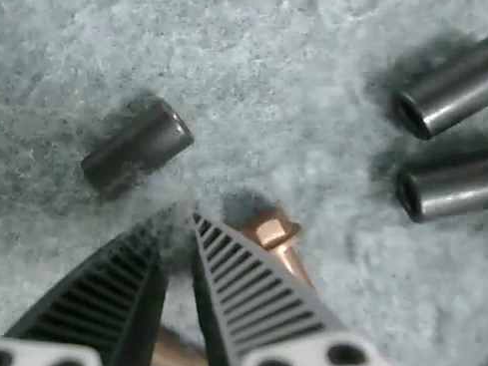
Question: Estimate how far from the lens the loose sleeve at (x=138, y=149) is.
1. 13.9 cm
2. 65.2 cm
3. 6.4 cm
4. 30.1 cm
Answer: 1

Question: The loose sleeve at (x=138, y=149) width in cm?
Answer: 1.8 cm

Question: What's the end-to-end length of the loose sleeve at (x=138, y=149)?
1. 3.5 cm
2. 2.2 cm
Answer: 1

